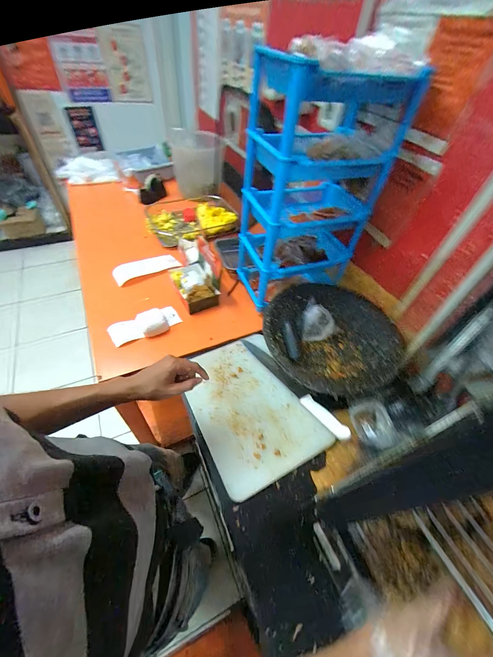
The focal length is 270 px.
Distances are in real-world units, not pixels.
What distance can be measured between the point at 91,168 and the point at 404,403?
1.595 metres

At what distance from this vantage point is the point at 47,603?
6.15 inches

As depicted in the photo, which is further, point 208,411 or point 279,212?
point 279,212

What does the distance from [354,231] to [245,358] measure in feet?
1.612

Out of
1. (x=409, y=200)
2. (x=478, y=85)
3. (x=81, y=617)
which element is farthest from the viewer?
(x=409, y=200)

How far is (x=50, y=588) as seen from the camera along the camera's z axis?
0.529 feet

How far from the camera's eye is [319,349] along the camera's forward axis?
717 mm

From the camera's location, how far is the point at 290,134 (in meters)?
0.613

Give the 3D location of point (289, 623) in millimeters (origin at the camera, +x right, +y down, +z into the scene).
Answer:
(71, 484, 435)

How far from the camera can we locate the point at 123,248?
5.116ft

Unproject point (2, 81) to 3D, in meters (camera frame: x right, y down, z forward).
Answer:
(-1.378, -1.396, 1.504)

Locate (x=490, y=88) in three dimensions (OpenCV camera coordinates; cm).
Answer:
(41.8, -41.1, 45.5)

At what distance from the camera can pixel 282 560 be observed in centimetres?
49.2

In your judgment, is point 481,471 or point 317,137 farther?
point 317,137

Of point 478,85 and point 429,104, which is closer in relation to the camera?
point 478,85

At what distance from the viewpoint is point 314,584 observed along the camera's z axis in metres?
0.466

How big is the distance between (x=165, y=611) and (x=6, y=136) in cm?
234.6

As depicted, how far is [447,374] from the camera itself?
2.062 feet

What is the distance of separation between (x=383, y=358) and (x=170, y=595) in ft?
2.052

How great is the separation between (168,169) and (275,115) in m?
0.639

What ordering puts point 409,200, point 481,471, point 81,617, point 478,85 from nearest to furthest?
point 81,617 → point 478,85 → point 481,471 → point 409,200

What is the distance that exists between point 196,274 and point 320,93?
56.1 cm

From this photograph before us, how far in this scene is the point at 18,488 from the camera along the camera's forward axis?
174 mm
